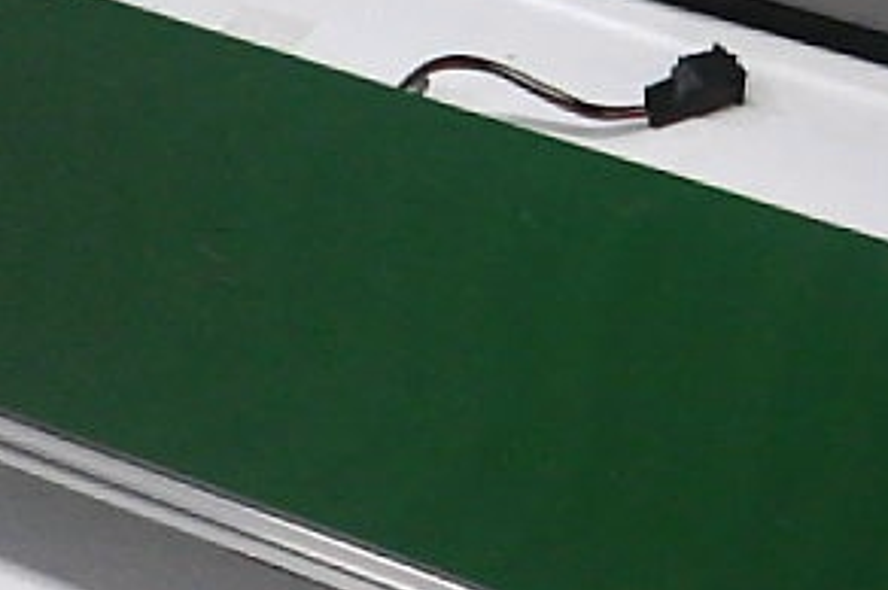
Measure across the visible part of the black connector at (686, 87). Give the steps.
Real span ≈ 4.0 cm
Edge pixels: (645, 100), (744, 70)
Span in the image = sqrt((744 - 645)^2 + (100 - 70)^2) = 103 px
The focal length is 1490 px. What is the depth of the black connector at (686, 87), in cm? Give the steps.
Depth = focal length * real span / span in the image = 1490 * 4.0 / 103 = 57.9 cm
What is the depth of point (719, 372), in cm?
37.6
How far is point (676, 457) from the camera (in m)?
0.36
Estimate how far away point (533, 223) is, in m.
0.41
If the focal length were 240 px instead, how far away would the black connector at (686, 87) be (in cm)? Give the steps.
Depth = focal length * real span / span in the image = 240 * 4.0 / 103 = 9.3 cm
